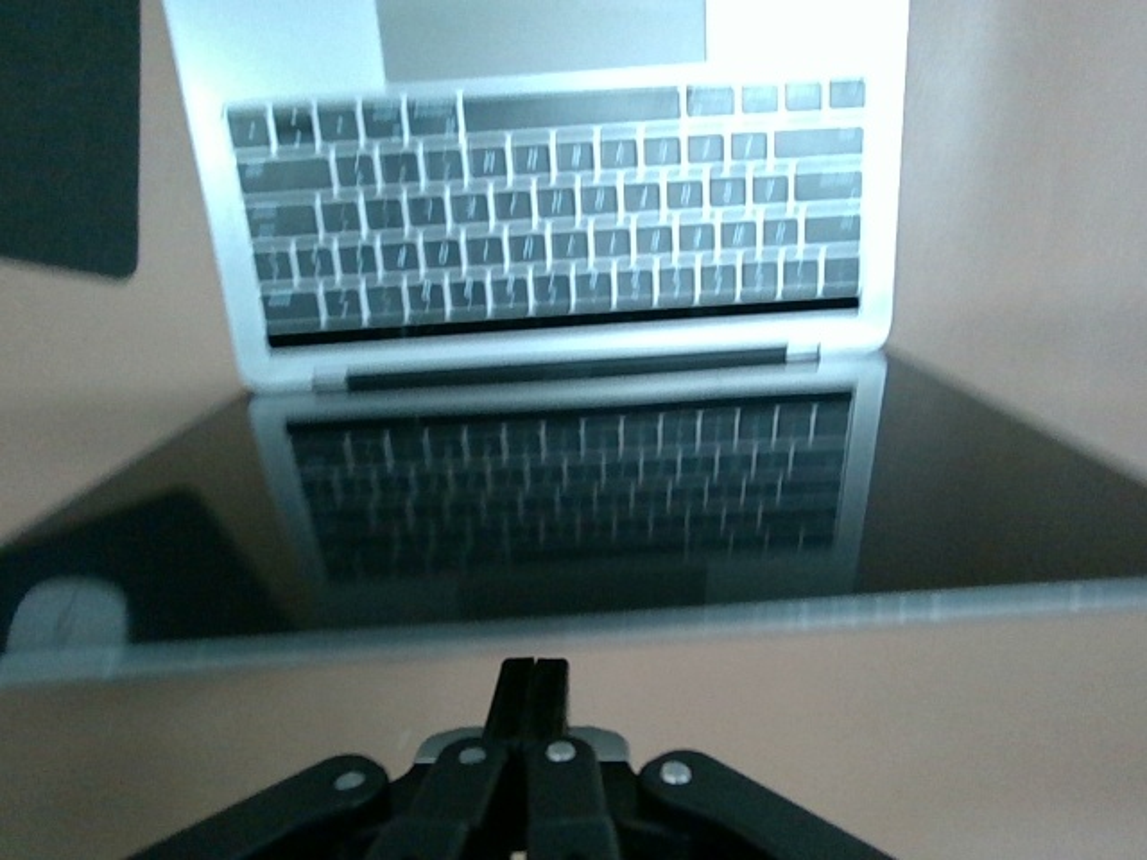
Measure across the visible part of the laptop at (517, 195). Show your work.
Real size ≈ 30.3 cm
Endpoints: (205, 195), (896, 195)
Size in the image = 896 − 205 = 691 px
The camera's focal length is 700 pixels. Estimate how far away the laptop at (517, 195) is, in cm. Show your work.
Distance = focal length × real size ÷ size in the image = 700 × 30.3 ÷ 691 = 30.7 cm
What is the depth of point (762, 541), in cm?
16.7
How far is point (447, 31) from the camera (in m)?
0.283
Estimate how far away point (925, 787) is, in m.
0.399
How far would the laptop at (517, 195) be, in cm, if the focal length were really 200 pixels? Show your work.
Distance = focal length × real size ÷ size in the image = 200 × 30.3 ÷ 691 = 8.8 cm
